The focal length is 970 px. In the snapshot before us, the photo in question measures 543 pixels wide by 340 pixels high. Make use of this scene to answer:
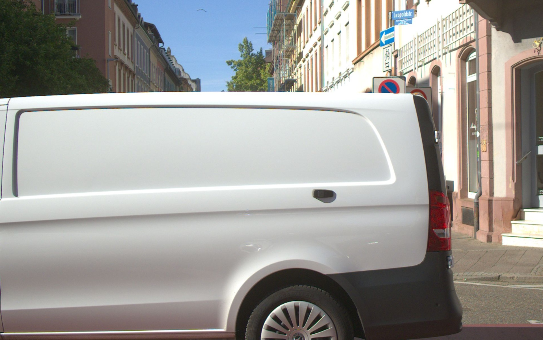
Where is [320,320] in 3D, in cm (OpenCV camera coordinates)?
(31, 92, 586)

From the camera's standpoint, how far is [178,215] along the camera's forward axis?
19.7 feet

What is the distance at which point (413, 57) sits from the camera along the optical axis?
2409cm

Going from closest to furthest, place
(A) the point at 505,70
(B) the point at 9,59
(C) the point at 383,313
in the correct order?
(C) the point at 383,313, (A) the point at 505,70, (B) the point at 9,59

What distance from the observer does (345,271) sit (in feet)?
19.2

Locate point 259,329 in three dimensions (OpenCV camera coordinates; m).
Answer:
(-0.06, 1.00, 5.98)

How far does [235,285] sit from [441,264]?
1.26 meters

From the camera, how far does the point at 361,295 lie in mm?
5889

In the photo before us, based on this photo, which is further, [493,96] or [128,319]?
[493,96]

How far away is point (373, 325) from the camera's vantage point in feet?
19.1

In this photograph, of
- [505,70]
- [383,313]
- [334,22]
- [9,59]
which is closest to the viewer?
[383,313]

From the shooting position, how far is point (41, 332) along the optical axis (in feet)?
20.1

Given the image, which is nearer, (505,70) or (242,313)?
(242,313)

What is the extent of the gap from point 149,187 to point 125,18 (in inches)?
2222

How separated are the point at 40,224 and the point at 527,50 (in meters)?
11.6

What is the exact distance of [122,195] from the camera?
6077mm

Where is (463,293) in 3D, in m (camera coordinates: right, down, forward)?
(1.16, 0.75, 5.79)

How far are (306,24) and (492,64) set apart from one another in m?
47.3

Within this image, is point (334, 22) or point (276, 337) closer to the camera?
point (276, 337)

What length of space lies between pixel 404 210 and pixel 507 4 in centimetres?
1115

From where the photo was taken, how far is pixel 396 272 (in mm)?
5825

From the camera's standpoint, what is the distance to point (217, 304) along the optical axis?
5956 mm

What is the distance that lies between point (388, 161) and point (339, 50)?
37.5 m
